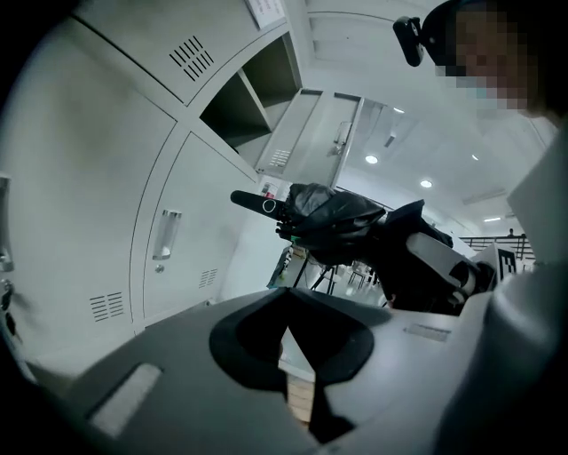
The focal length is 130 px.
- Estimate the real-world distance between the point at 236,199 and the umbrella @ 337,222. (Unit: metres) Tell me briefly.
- It comes to 0.16 m.
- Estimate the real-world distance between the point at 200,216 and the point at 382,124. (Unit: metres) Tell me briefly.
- It comes to 5.13 m.
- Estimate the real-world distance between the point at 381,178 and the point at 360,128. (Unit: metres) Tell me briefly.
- It comes to 2.67 m.
